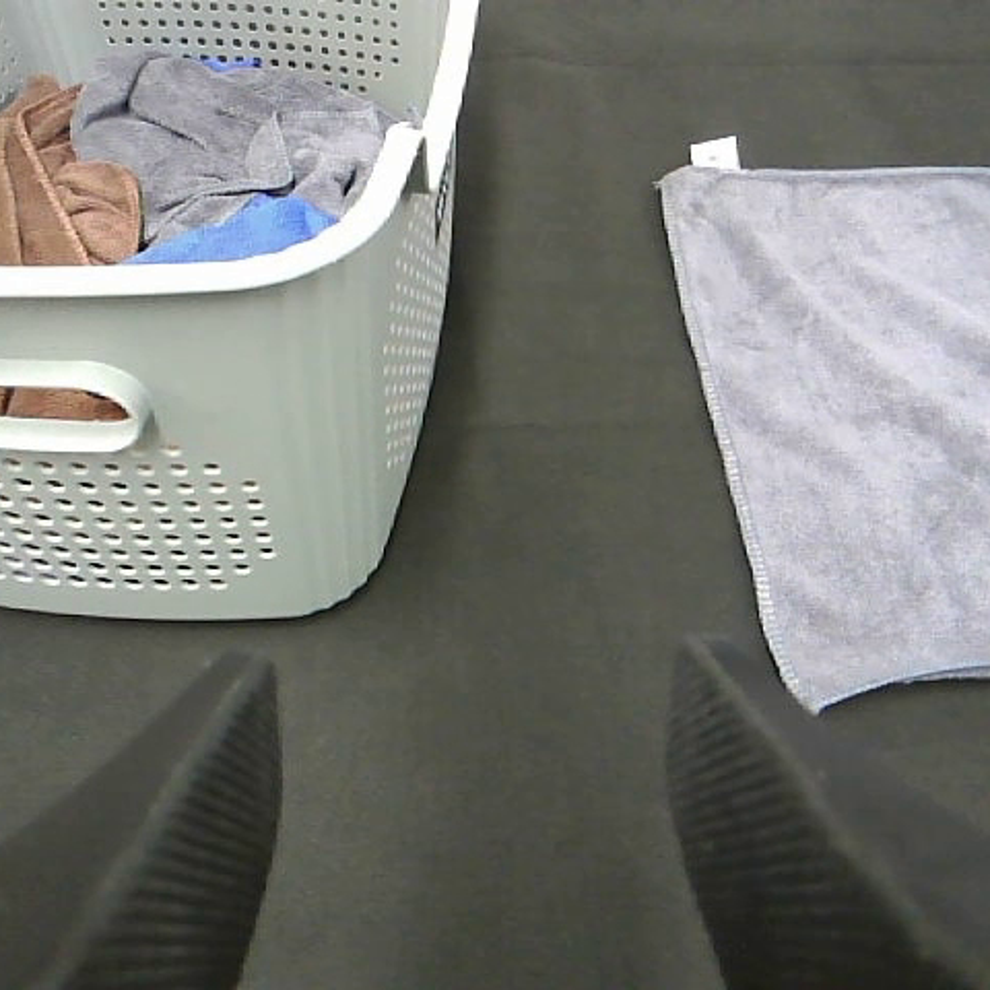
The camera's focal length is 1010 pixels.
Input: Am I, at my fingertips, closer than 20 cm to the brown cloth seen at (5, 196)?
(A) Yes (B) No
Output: B
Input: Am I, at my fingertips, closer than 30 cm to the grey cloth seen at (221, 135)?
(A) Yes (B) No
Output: B
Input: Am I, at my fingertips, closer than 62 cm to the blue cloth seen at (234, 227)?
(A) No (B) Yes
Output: B
